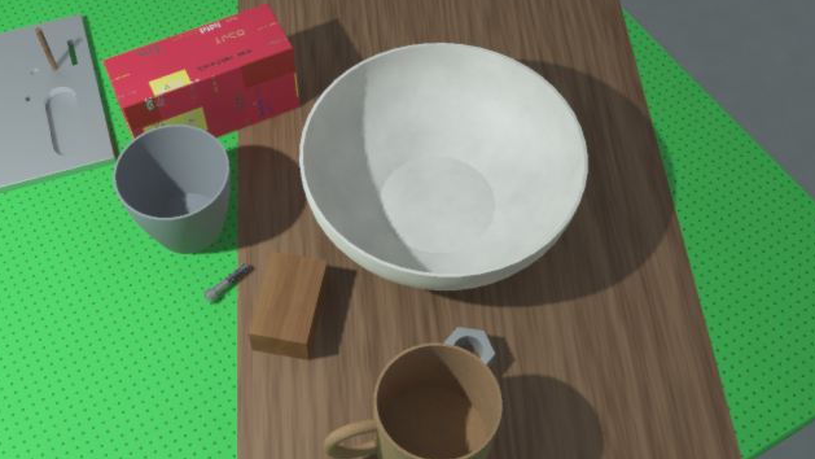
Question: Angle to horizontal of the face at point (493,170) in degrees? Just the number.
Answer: 26

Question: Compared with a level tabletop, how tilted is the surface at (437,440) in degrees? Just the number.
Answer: 0

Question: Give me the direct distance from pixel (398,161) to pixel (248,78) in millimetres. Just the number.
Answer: 159

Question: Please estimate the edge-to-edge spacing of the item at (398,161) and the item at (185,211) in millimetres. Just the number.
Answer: 60

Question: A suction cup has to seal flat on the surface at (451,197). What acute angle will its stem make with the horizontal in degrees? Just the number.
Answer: 90

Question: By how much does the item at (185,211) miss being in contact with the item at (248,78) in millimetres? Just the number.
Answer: 34

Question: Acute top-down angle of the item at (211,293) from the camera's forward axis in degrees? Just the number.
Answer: 41

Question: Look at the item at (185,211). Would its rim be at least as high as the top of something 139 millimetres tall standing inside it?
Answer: No.

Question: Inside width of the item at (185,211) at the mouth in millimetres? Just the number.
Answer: 94

